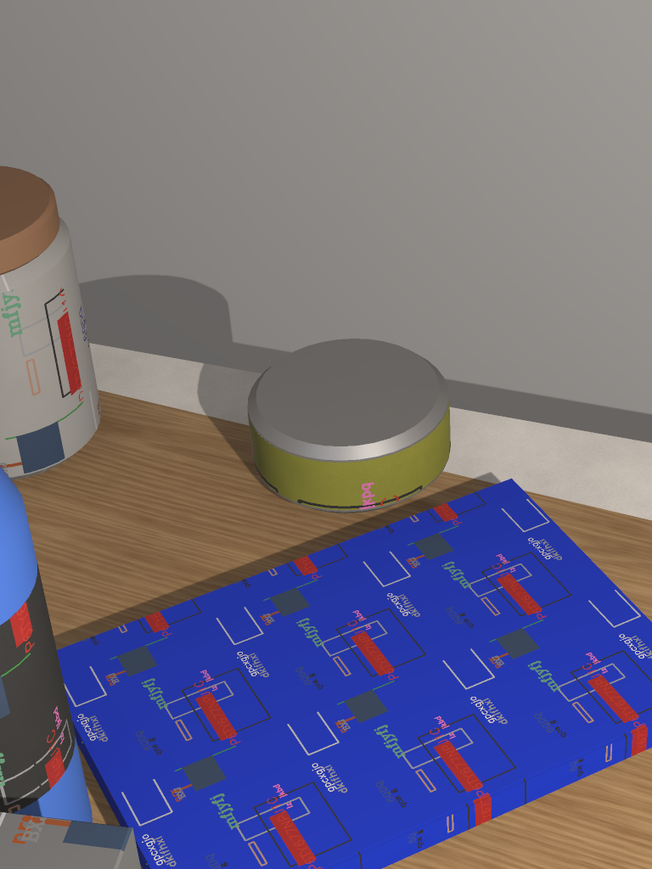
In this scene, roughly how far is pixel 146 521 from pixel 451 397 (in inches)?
17.02

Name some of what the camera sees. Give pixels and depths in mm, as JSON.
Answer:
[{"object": "can", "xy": [350, 425], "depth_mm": 710}]

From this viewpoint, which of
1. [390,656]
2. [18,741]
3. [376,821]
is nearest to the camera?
[18,741]

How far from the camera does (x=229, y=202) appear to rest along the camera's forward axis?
1097 mm

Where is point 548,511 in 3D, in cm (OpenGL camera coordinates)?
(9.1, -3.1, -71.3)

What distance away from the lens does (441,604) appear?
65.5 centimetres

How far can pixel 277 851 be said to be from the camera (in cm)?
56.7

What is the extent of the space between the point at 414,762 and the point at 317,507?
0.152 m

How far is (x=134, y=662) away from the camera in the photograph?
641 mm

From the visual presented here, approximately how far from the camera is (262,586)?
2.198 ft

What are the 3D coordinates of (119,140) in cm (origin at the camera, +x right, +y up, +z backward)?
(-13.1, 18.6, -110.0)

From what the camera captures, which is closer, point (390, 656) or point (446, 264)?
point (390, 656)

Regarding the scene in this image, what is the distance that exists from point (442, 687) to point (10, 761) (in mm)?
162

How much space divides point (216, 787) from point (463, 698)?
9.3 cm

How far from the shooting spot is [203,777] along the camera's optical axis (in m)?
0.595

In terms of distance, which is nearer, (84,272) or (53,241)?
(53,241)

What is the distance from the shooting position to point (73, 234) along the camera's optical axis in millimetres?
1162

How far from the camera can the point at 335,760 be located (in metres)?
0.597
